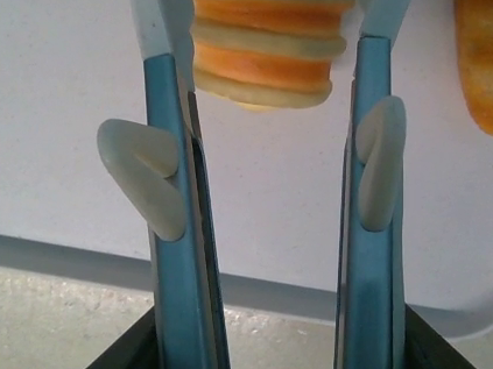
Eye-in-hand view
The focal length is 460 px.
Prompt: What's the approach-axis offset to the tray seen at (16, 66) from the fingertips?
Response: The tray seen at (16, 66): 0.117 metres.

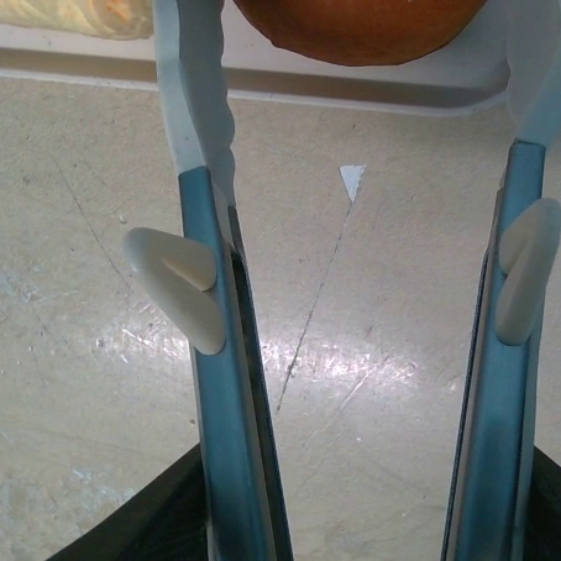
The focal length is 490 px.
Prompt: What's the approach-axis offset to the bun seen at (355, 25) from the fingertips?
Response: The bun seen at (355, 25): 0.059 metres.

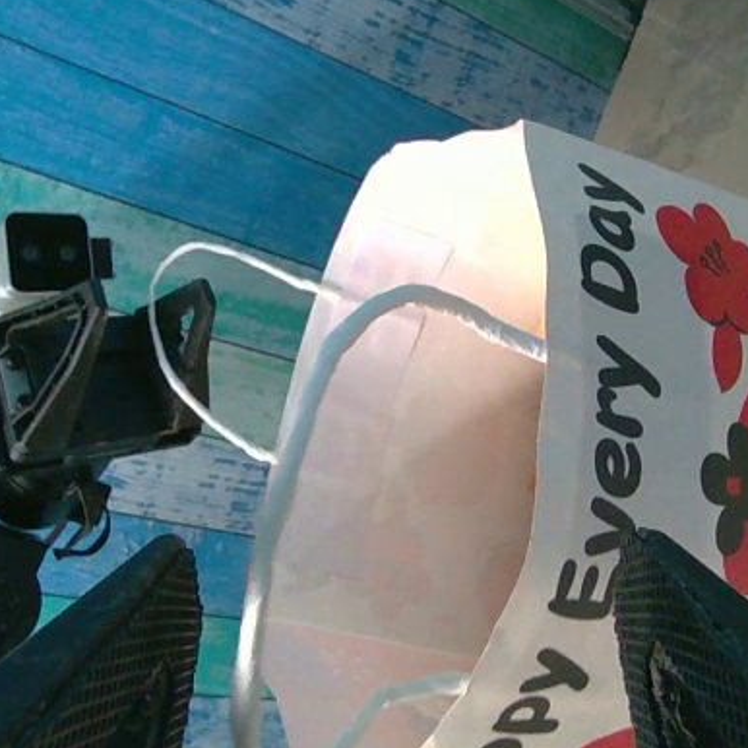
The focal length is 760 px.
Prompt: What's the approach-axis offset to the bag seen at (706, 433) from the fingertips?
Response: The bag seen at (706, 433): 0.079 metres.

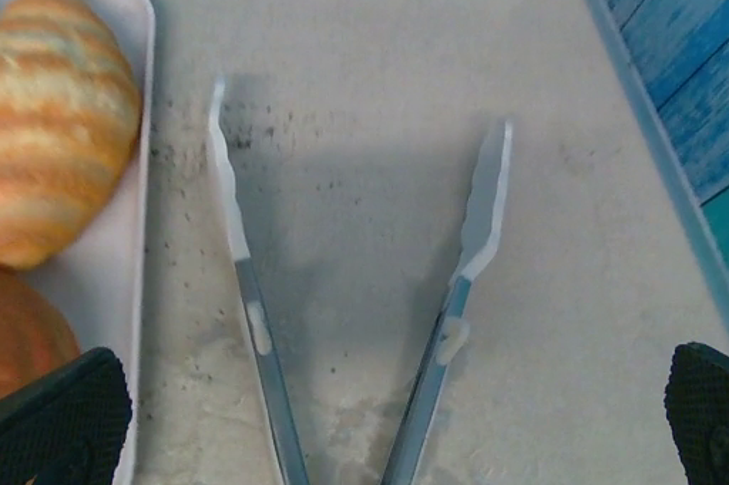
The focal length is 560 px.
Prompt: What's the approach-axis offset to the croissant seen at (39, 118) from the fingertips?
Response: The croissant seen at (39, 118): 0.126 metres.

